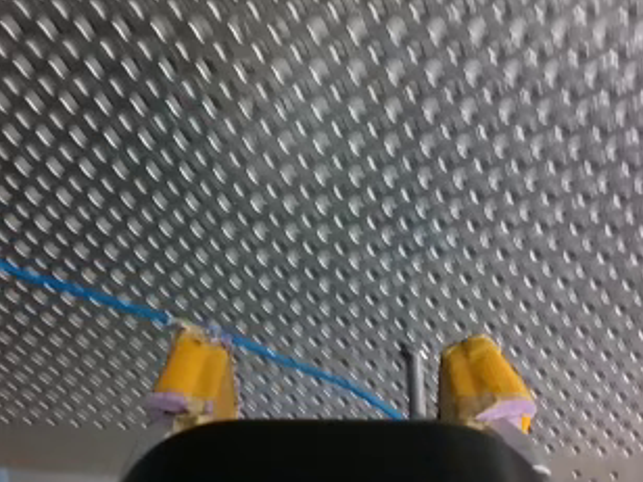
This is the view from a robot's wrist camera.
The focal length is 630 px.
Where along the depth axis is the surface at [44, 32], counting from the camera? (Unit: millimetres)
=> about 335 millimetres
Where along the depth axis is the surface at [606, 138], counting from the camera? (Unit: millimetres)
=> about 341 millimetres
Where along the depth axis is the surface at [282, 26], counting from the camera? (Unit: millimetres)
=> about 323 millimetres
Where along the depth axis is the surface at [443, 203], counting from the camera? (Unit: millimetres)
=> about 373 millimetres
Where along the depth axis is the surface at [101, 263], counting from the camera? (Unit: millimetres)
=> about 422 millimetres
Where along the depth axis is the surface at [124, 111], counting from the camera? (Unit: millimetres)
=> about 357 millimetres
